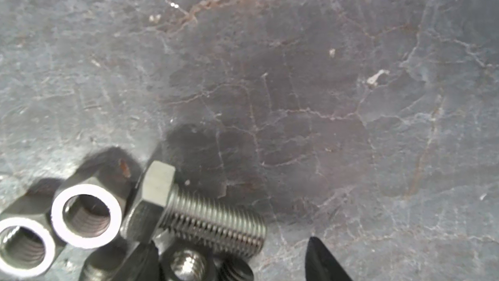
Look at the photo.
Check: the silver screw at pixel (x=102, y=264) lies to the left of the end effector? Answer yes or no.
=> yes
